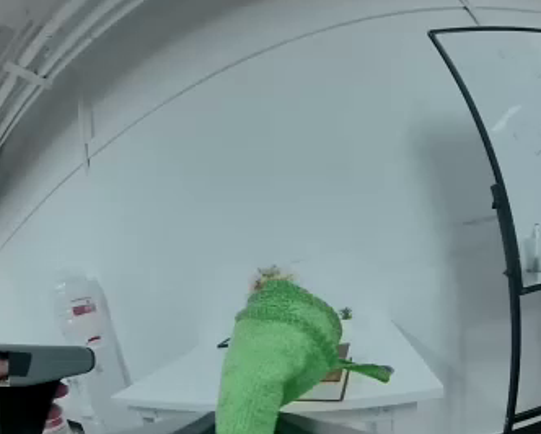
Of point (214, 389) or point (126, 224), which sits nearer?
point (214, 389)

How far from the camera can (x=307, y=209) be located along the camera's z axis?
1.097 meters

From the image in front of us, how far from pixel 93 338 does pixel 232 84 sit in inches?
67.49

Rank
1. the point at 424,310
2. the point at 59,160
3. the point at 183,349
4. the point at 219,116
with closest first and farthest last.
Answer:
the point at 424,310
the point at 183,349
the point at 219,116
the point at 59,160

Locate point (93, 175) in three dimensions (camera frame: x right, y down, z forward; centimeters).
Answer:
(-122.3, -36.1, 154.3)

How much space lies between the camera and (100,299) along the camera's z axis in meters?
1.350

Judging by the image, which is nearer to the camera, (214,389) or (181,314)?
(214,389)

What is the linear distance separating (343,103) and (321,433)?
50.01 inches

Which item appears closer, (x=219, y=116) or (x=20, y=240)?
(x=219, y=116)

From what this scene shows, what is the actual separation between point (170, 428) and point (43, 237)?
2.529m

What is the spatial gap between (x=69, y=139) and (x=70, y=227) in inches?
29.70

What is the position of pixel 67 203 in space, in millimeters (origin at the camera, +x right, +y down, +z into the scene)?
(-1554, -203, 1605)

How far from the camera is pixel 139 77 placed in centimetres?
155.2

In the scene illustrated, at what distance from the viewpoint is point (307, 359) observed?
8.7 cm

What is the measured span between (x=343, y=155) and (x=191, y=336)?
3.784 ft

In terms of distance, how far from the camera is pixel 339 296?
991mm

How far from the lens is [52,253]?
1.605 m

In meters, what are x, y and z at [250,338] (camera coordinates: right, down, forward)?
(-0.008, 0.047, 0.087)

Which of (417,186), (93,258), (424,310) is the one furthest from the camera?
(93,258)

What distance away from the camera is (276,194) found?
3.761 feet

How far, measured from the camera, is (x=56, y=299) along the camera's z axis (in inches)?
44.77

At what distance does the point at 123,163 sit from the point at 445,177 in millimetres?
1734

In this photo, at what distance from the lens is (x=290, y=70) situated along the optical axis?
4.071 ft
